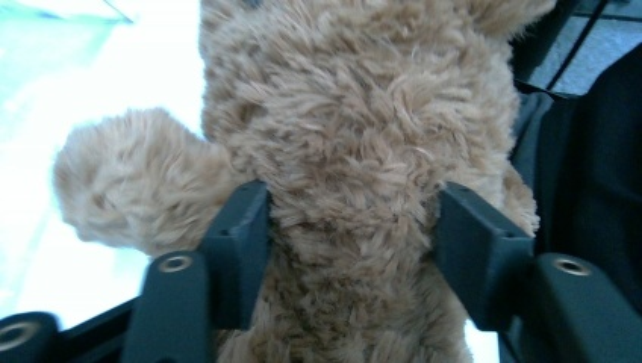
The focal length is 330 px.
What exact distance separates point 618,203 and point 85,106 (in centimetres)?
39.1

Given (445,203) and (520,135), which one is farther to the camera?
(520,135)

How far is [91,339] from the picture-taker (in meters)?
0.058

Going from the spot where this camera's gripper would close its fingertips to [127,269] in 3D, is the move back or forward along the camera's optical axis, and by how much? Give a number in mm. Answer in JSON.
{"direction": "forward", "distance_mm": 84}

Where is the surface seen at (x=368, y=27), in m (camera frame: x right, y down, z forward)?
(0.014, -0.046, 0.097)

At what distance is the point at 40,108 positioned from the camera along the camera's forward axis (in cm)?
23.4

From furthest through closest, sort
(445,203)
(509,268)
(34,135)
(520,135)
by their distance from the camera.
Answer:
(520,135), (34,135), (445,203), (509,268)

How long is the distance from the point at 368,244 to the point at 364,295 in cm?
1.5

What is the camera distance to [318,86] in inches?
3.82

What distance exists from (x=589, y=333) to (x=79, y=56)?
1.053ft

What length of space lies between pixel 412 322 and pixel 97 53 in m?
0.285

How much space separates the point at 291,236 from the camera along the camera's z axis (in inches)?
3.76

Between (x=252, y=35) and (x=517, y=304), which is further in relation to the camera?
(x=252, y=35)

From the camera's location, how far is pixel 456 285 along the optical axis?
8.4cm

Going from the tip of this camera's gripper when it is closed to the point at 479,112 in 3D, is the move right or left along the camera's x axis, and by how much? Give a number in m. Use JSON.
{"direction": "right", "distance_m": 0.040}

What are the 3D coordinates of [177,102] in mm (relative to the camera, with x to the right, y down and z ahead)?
(-102, -57, 233)

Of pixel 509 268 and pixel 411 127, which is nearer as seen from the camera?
pixel 509 268

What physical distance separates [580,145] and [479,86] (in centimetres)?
25.0

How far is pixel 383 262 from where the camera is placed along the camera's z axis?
0.093m

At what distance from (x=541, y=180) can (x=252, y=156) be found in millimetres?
291

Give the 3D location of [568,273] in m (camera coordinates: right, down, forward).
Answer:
(0.048, 0.018, 0.063)

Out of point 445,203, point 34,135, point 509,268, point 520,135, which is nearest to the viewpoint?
point 509,268

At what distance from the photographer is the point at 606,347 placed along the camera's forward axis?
0.154ft

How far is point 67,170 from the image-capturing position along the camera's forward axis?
0.300ft

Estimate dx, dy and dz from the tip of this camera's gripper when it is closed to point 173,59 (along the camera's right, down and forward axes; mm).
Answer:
(-120, -99, 131)

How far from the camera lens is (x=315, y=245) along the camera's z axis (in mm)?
94

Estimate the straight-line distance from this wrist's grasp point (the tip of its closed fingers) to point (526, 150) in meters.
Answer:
0.280
